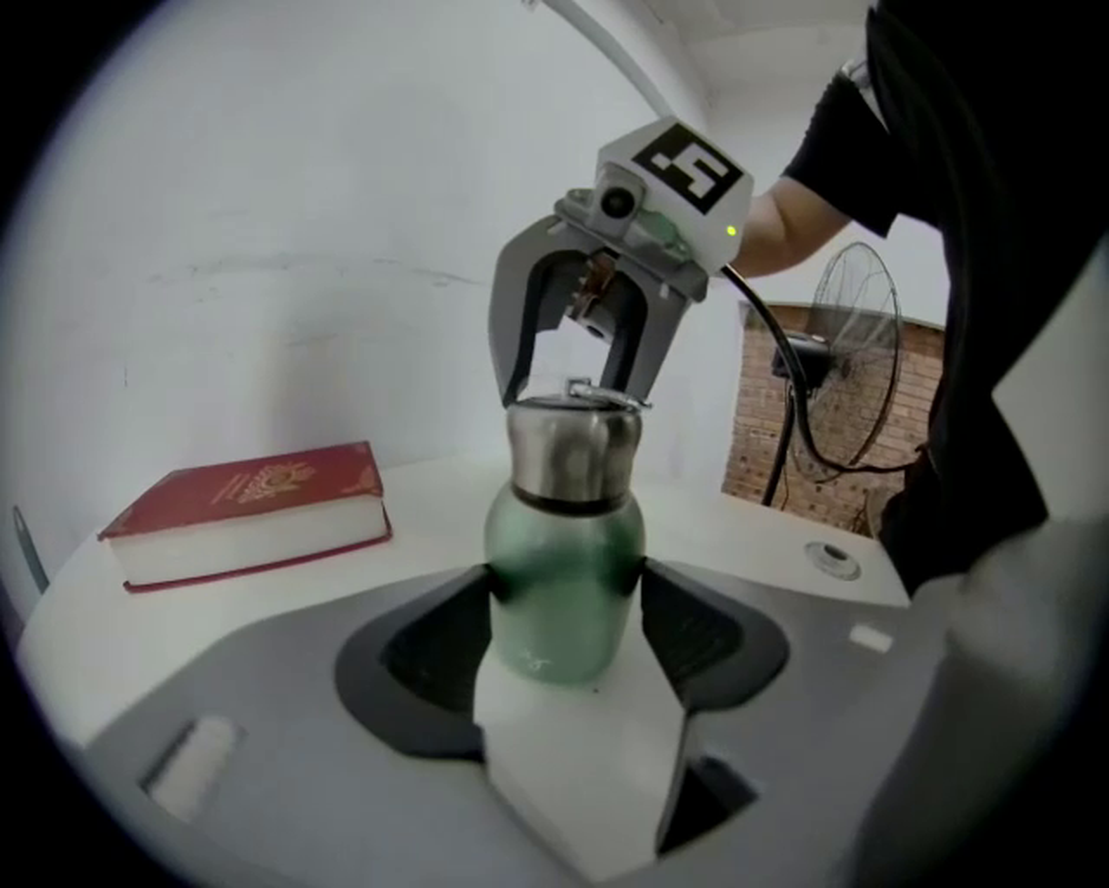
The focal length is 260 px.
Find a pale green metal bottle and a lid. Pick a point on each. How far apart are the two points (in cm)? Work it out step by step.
Pale green metal bottle: at (564, 526), depth ≈ 7.7 cm
Lid: at (576, 443), depth ≈ 7.4 cm
Offset across the image ≈ 2.5 cm
Depth offset = 7.7 − 7.4 = 0.3 cm
Distance = √(offset across the image² + depth offset²) = √(2.5² + 0.3²) = 2.5 cm
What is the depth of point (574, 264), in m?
0.13
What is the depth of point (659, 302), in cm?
13.0
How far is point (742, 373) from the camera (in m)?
1.34
